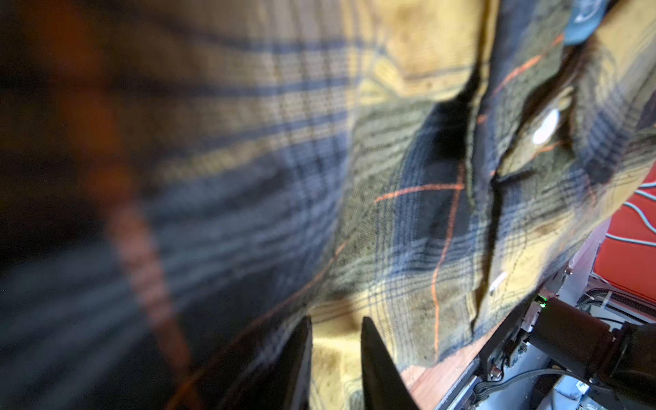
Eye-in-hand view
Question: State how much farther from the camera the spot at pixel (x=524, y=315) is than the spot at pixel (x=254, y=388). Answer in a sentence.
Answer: I'd say 0.220m.

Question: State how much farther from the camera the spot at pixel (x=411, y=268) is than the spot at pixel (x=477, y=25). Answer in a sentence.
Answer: I'd say 0.050m.

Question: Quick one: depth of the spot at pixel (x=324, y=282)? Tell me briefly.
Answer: Estimated at 0.086m.

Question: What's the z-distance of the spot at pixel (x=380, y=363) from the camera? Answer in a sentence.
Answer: I'd say 0.072m.

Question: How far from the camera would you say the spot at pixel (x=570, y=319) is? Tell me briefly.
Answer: 0.281m or so.

